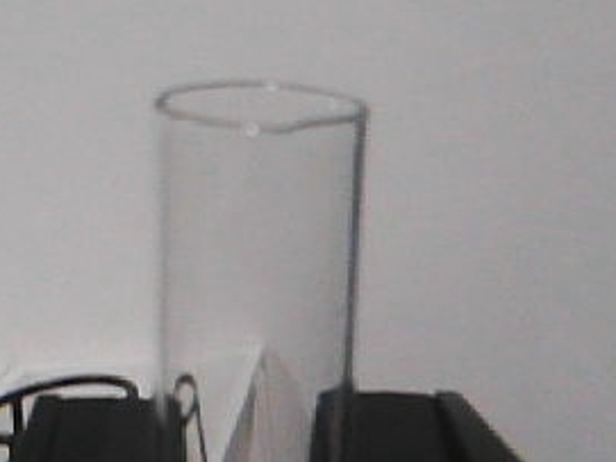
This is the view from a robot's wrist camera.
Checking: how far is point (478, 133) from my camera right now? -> 611 mm
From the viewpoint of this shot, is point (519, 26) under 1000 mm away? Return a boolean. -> True
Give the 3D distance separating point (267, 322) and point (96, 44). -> 537 mm
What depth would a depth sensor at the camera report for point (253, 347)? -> 119 mm
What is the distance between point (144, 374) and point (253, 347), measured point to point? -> 564 mm
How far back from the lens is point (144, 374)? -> 671 mm
